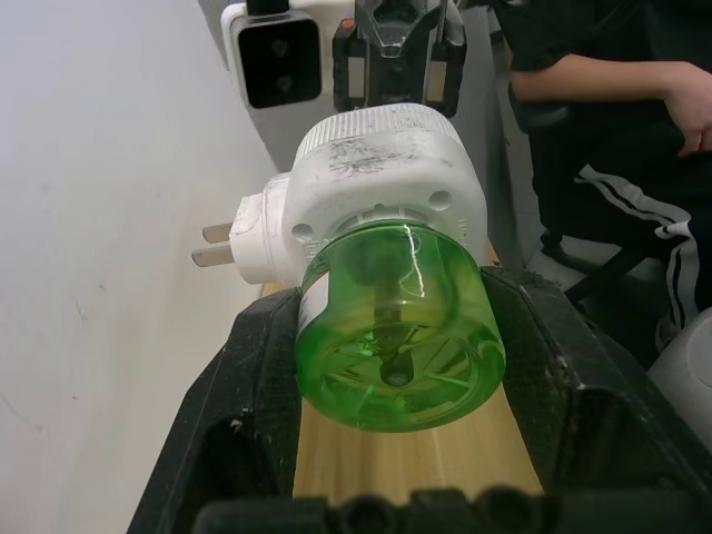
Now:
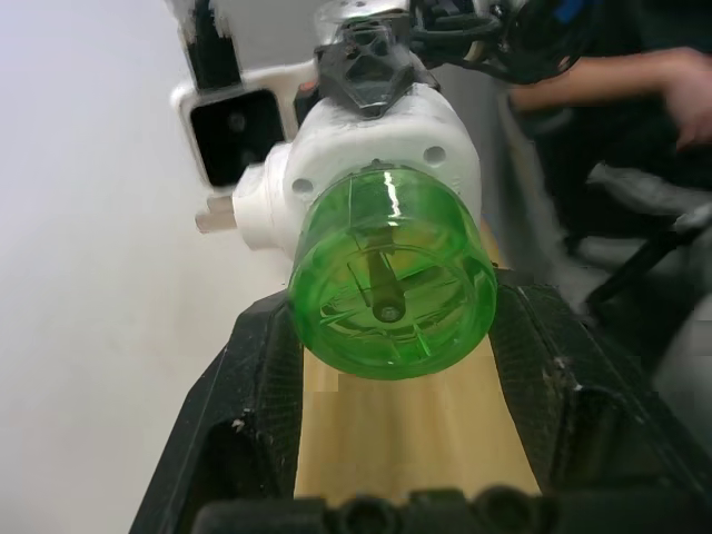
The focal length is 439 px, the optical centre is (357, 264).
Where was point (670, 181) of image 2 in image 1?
[656, 190]
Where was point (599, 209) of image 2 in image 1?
[584, 210]
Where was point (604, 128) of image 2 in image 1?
[600, 129]
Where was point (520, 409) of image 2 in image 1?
on the gripper
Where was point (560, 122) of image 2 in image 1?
[557, 119]
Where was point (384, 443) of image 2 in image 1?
[361, 436]
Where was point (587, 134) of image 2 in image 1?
[583, 133]
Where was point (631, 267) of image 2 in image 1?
[607, 270]
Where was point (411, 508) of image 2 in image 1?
on the gripper
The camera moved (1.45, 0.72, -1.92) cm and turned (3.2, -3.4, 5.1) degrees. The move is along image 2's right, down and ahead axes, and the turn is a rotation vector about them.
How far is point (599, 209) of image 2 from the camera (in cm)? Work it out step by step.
Same point in image 1: (584, 210)
Lens distortion: small
Corrected for the turn = (584, 210) rotated by (-3.2, 3.4, -5.1) degrees = (612, 212)
Shift in x = 612 - 599 = 13 px
Pixels from centre = 612 - 357 = 255 px
Depth = (focal length × move right - pixels from centre × move ahead) / shift = (439 × 1.45 - 255 × (-1.92)) / 13 = (636.55 - (-489.6)) / 13 = 1126.15 / 13 = 86.6 cm
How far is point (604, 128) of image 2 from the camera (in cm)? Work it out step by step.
Same point in image 1: (600, 129)
Lens distortion: small
Corrected for the turn = (600, 129) rotated by (-3.2, 3.4, -5.1) degrees = (618, 129)
Shift in x = 618 - 604 = 14 px
Pixels from centre = 618 - 357 = 261 px
Depth = (focal length × move right - pixels from centre × move ahead) / shift = (439 × 1.45 - 261 × (-1.92)) / 14 = (636.55 - (-501.12)) / 14 = 1137.67 / 14 = 81.3 cm
